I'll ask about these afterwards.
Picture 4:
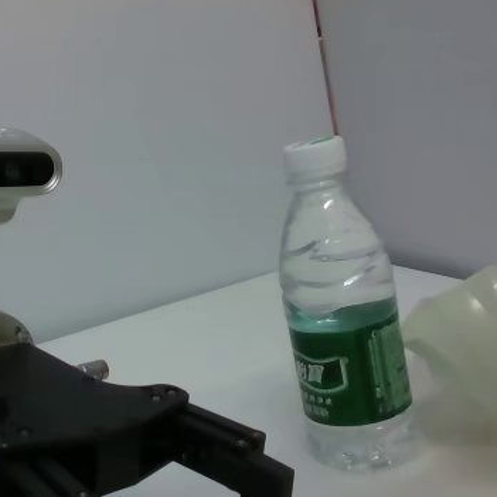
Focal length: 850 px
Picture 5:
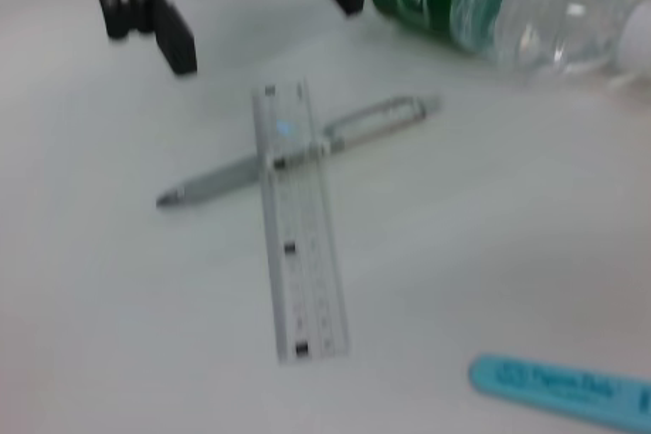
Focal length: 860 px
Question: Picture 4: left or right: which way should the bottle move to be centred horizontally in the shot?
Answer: Left.

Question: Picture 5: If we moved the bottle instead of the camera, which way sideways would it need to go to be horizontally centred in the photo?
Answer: Left.

